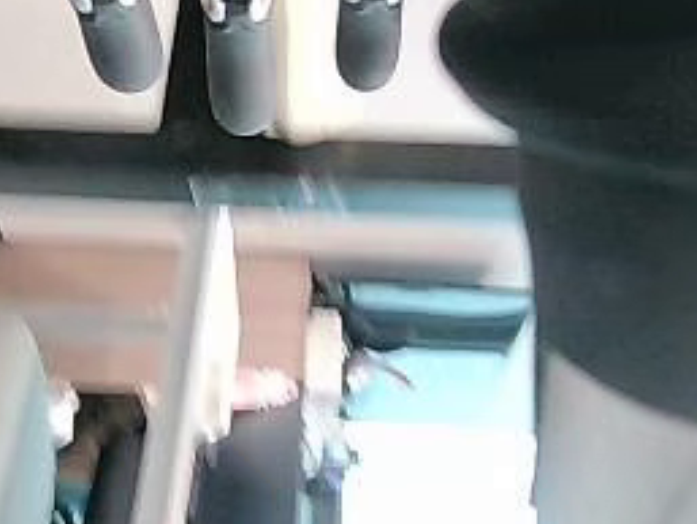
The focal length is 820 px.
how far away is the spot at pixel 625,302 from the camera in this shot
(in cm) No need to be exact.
around 7cm
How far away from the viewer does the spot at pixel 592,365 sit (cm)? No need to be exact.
around 7cm
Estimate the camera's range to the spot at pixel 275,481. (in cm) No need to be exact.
around 104cm
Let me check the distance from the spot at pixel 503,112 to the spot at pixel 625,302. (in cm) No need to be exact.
around 2cm
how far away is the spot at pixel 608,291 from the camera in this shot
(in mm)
around 68mm
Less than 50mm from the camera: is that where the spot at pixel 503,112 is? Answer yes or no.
no
